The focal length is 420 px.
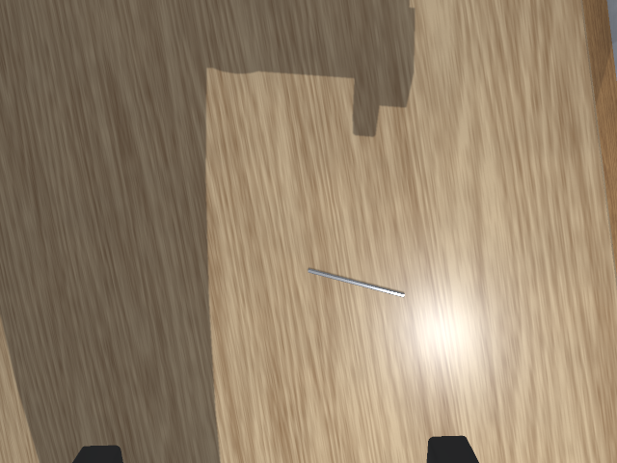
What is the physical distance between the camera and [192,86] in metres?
0.376

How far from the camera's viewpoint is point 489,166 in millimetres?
332

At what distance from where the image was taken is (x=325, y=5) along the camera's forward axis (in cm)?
34.6

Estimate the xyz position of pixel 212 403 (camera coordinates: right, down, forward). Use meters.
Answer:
(-0.091, 0.164, 0.403)

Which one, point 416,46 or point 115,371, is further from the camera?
point 115,371

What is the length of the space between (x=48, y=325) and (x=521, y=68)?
494mm

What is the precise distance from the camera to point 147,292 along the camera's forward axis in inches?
15.99

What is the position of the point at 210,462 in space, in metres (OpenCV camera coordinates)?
(-0.095, 0.224, 0.410)

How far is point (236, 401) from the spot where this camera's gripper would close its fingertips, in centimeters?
28.6

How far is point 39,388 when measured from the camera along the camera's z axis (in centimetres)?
44.4

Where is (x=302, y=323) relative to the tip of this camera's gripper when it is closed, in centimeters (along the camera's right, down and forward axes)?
(0.5, 1.2, 24.5)

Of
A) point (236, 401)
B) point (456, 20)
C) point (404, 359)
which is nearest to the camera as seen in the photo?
point (456, 20)

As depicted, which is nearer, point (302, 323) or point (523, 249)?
point (523, 249)

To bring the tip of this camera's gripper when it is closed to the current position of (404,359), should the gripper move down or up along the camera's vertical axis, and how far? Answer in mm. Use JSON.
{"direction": "down", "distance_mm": 39}

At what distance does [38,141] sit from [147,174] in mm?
123

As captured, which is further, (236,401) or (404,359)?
(236,401)

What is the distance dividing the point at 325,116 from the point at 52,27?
0.277 meters

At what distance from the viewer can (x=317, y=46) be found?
0.350 meters

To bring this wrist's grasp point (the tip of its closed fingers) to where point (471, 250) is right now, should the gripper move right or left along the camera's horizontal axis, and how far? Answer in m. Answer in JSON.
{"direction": "right", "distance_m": 0.142}

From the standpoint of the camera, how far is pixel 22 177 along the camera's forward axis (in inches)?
16.65

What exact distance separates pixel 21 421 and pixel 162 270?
0.797ft

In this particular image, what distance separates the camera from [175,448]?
0.416 metres

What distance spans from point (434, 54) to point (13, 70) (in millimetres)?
396

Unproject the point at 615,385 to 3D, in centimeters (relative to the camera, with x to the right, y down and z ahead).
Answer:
(23.8, 11.9, 32.8)

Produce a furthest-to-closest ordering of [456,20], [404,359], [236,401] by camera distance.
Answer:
[236,401] → [404,359] → [456,20]

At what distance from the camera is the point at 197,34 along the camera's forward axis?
14.60 inches

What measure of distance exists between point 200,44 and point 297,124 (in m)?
0.113
